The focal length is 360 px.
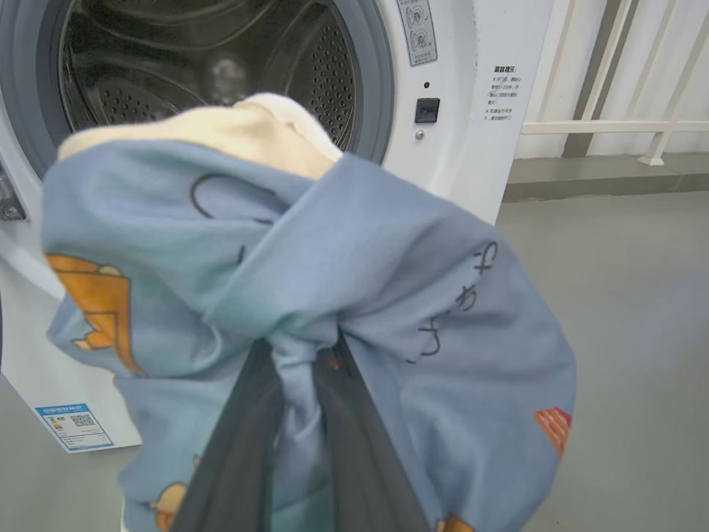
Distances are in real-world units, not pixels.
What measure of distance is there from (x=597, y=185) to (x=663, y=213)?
0.210 meters

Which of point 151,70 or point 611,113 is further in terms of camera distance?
point 611,113

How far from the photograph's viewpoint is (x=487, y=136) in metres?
0.335

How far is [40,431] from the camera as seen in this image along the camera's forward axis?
1.584 ft

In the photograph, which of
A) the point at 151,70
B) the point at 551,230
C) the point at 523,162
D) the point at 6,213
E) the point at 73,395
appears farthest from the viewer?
the point at 523,162

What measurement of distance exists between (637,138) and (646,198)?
10.91 inches

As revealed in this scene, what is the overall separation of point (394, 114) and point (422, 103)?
0.024 m

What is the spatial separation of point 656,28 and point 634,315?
3.291 ft

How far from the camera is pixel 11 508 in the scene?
15.55 inches

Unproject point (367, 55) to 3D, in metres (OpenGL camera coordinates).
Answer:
(0.011, 0.168, -0.284)

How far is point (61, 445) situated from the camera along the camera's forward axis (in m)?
0.473

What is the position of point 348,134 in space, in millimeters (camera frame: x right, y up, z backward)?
(-6, 124, -339)

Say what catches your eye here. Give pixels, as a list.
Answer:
- clothes (355, 259)

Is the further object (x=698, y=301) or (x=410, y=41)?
(x=698, y=301)

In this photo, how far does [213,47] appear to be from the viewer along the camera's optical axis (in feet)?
1.676

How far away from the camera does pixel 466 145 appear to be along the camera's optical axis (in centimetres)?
33.5

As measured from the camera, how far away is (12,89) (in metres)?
0.225

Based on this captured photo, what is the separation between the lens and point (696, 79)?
129.1 cm
